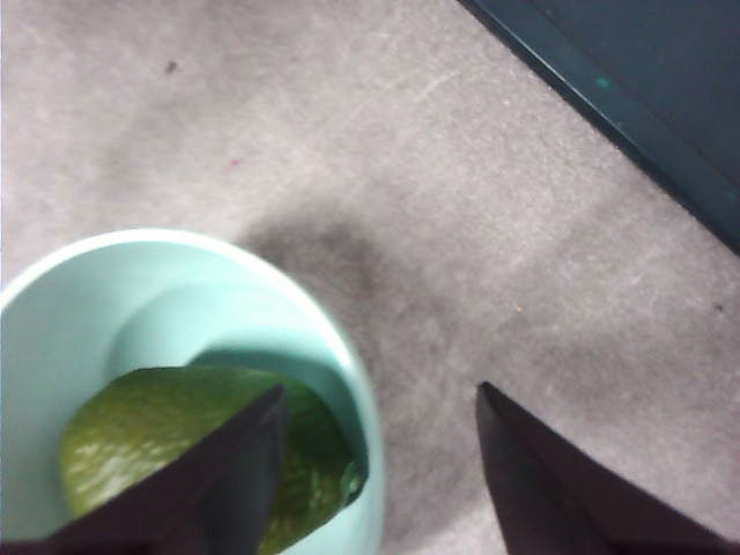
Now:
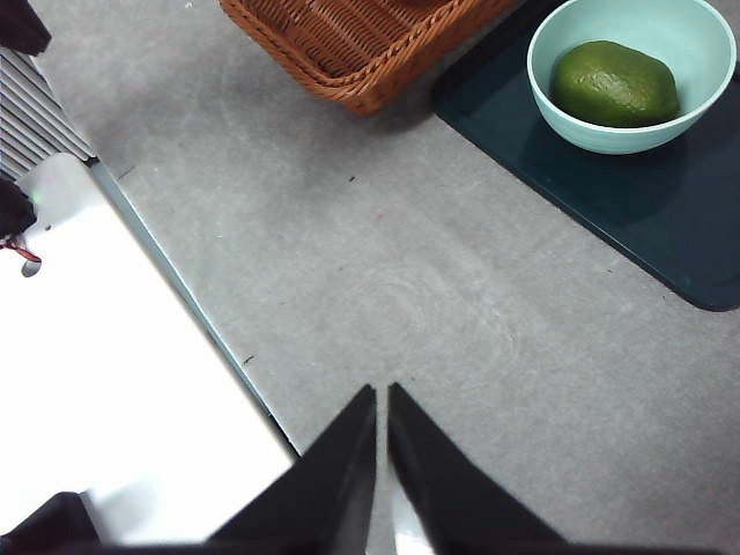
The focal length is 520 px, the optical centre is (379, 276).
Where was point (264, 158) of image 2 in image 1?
out of view
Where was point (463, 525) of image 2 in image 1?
on the gripper
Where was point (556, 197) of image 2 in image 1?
[619, 126]
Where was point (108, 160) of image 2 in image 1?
out of view
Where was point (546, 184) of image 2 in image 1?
[596, 90]
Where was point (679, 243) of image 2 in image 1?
out of view
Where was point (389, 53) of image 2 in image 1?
out of view
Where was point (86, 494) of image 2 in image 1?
out of view
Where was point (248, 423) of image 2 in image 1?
out of view
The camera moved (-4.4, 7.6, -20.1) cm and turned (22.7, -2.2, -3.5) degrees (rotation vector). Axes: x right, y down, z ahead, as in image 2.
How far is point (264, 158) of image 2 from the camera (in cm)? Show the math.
Same point in image 1: out of view, so can't triangulate
Depth by eye ≈ 43.6 cm
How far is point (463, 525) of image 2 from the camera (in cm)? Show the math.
Same point in image 1: it moves with the camera, so can't triangulate
Depth by eye ≈ 6.9 cm
